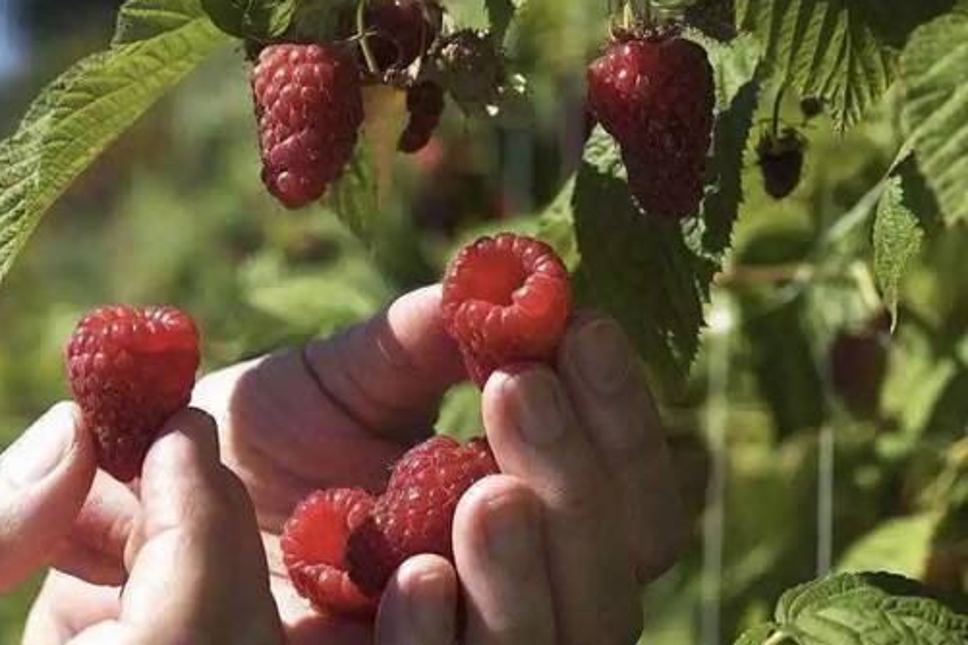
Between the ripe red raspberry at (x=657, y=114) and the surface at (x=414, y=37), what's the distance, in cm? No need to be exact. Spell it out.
five centimetres

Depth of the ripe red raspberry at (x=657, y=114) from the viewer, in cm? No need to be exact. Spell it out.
thirty-eight centimetres

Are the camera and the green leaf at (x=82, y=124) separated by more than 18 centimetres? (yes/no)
yes

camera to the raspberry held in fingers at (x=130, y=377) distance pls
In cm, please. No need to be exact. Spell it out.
forty-two centimetres

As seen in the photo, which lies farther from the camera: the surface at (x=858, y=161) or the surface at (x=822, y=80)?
the surface at (x=858, y=161)

